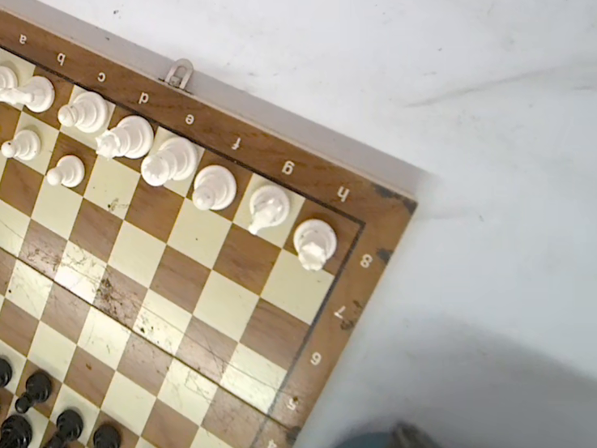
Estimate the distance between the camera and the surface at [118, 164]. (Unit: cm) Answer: Maybe 26.8 cm.
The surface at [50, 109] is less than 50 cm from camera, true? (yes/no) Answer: yes
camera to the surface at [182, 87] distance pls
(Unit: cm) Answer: The depth is 26.8 cm.
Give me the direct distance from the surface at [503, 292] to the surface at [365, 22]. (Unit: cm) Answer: They're about 12.6 cm apart.
